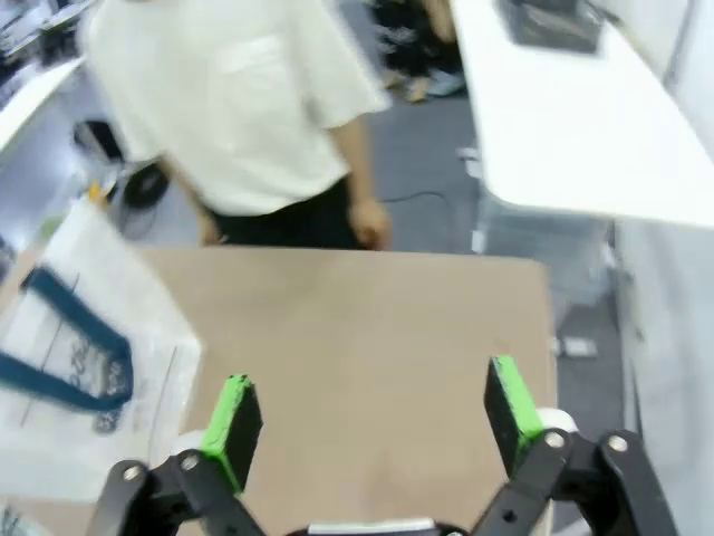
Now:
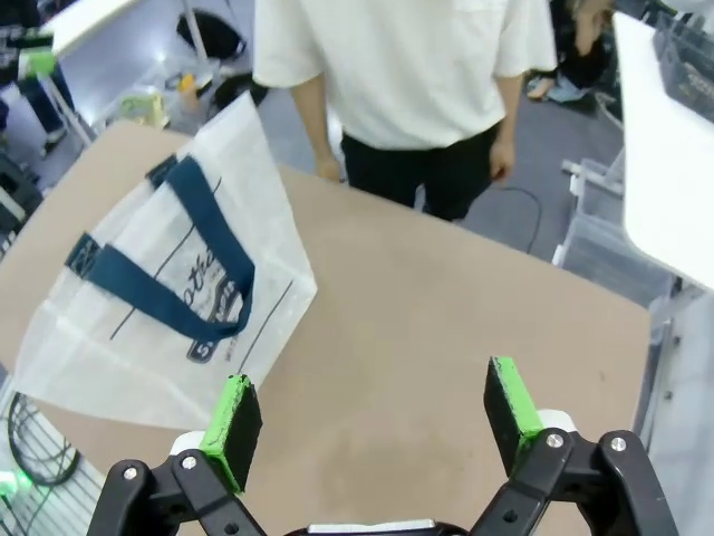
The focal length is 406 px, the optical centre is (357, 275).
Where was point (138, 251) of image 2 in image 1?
[23, 351]
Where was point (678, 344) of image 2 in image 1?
[633, 282]
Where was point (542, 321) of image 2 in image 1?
[420, 310]
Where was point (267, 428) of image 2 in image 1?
hidden
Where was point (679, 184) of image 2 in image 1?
[547, 129]
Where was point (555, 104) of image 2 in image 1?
[438, 99]
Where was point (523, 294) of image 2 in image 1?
[394, 291]
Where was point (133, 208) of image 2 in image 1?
[13, 318]
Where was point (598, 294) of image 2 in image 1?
[475, 264]
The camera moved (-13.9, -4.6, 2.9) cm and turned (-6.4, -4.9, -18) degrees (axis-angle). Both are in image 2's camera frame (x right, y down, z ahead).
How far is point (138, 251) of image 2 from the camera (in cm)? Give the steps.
Match in image 1: (23, 351)
Lens distortion: too large to triangulate
Depth by eye ≈ 32.6 cm
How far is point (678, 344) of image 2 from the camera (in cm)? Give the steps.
Match in image 1: (633, 282)
Lens distortion: too large to triangulate
Depth by eye ≈ 131.1 cm
